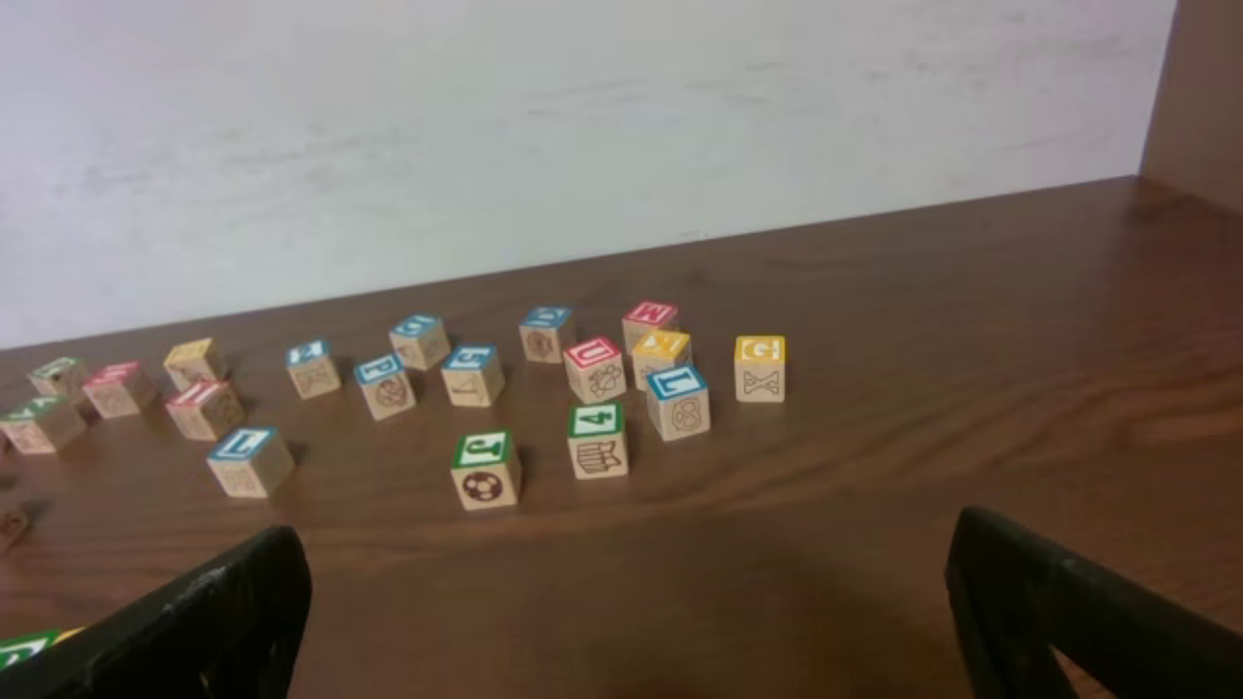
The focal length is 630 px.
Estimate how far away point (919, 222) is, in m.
0.599
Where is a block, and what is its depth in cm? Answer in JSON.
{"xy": [247, 459], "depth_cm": 36.2}
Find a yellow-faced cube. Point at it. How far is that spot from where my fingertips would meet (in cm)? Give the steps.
Where the fingertips would meet: pixel (614, 578), depth ≈ 9.5 cm
Yellow-faced cube: pixel (762, 350), depth ≈ 38.9 cm
Ahead = object depth − fingertip depth = 38.9 − 9.5 = 29.4 cm
Right of the fingertips ≈ 9.1 cm
Down from the fingertips ≈ -3.2 cm
Distance = √(ahead² + right² + down²) = √(29.4² + 9.1² + (-3.2)²) = 30.9 cm
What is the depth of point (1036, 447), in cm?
33.1
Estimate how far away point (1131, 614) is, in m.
0.062
